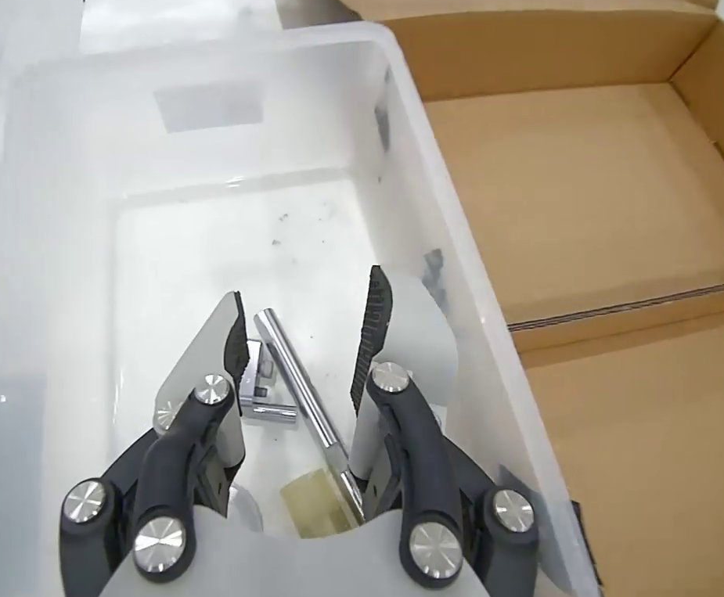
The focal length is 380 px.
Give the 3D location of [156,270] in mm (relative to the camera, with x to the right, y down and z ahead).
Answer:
(-139, -17, 239)

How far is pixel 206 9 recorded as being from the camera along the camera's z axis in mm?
316

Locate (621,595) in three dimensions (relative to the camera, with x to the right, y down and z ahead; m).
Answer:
(0.141, 0.162, 0.210)

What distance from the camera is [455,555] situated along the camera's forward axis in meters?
0.06

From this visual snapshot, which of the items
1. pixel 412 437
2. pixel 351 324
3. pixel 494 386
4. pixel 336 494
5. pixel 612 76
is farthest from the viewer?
pixel 612 76

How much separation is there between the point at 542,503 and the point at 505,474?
1.7cm

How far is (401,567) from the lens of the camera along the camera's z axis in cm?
6.0

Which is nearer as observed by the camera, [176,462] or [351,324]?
[176,462]

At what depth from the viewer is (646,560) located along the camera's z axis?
0.22m

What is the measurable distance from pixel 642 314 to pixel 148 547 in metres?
0.30

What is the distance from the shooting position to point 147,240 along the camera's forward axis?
245 millimetres

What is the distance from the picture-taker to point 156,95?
186 millimetres

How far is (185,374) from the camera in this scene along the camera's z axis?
0.09 meters

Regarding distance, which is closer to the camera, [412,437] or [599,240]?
[412,437]

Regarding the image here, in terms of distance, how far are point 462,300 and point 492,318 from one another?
0.56 inches

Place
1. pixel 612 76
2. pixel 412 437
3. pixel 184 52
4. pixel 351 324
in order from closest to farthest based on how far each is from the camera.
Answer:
pixel 412 437 → pixel 184 52 → pixel 351 324 → pixel 612 76

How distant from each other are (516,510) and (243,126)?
0.23 m

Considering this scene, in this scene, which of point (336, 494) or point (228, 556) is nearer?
point (228, 556)

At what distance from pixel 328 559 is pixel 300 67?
0.22 m

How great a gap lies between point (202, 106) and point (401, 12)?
15.1cm

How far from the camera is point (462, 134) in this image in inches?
12.12

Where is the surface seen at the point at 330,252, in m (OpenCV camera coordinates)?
(-0.024, -0.029, 0.258)

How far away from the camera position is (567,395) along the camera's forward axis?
0.810 ft
